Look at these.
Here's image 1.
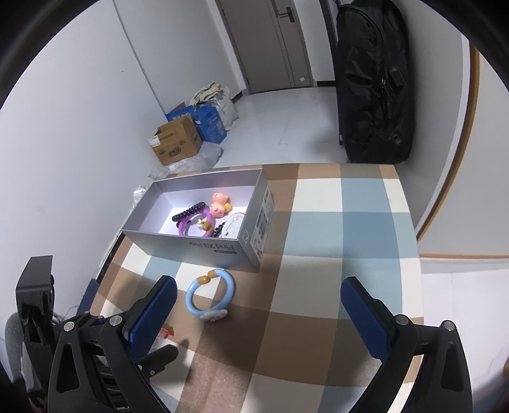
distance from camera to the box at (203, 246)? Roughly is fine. Close to 0.18 m.
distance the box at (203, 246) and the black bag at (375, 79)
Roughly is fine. ~0.39 m
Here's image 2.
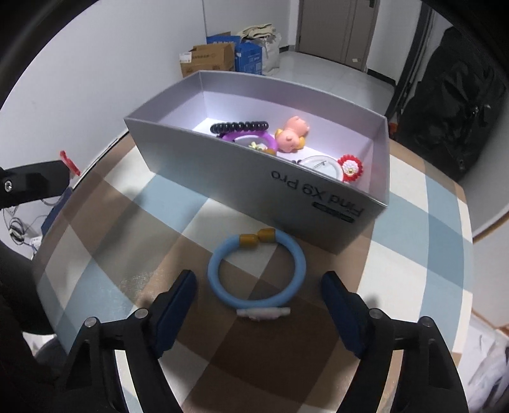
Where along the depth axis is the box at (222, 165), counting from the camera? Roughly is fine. I'd estimate 0.10 m.
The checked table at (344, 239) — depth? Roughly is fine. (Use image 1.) Maybe 0.20 m.
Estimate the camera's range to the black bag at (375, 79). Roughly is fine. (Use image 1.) I'd say 0.24 m.
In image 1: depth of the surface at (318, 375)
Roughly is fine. Looks like 0.12 m.
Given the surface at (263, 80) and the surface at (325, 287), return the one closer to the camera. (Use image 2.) The surface at (325, 287) is closer to the camera.
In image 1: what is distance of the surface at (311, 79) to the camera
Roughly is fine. The surface at (311, 79) sits about 1.79 m away.
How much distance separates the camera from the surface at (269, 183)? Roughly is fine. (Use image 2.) Roughly 0.10 m.
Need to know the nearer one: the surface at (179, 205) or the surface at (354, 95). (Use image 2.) The surface at (179, 205) is nearer.
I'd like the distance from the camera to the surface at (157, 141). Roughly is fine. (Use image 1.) 0.97 m.
